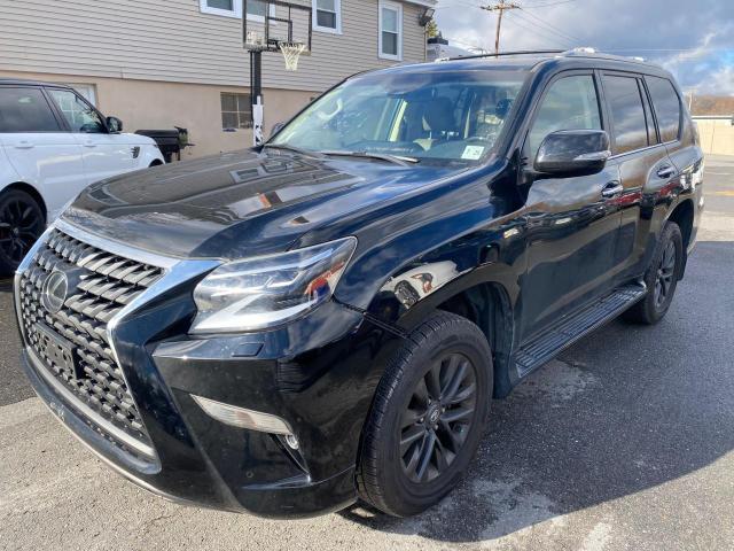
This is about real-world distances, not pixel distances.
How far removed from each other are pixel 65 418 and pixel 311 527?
1.07m

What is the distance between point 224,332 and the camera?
1940 mm

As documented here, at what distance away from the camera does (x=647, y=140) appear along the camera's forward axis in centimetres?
425

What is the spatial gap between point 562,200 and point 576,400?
50.9 inches

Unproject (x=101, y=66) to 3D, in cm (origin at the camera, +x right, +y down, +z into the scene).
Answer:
(-507, -399, 1155)

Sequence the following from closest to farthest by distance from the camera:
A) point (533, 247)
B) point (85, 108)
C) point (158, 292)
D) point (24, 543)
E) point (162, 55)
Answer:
1. point (158, 292)
2. point (24, 543)
3. point (533, 247)
4. point (85, 108)
5. point (162, 55)

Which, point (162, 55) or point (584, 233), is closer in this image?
point (584, 233)

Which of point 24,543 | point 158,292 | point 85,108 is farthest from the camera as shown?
point 85,108

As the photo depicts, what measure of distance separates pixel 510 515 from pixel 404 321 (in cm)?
107

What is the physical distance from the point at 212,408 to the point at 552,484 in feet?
5.67

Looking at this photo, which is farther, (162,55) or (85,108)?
(162,55)

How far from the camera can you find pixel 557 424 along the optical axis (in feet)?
11.1

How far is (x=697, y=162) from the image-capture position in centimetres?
507

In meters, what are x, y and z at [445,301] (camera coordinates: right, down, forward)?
(0.33, 0.11, 2.53)

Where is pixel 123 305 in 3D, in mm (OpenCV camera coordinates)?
(-828, 103, 2055)

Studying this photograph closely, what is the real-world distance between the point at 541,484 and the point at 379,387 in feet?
3.83

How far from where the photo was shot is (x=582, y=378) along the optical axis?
13.1 feet

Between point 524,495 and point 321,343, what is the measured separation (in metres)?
1.42

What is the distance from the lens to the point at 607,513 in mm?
2633

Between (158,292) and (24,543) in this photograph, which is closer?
(158,292)

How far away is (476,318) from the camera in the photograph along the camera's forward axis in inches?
113

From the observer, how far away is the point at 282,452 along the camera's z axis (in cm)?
199

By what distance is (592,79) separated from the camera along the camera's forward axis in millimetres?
3699
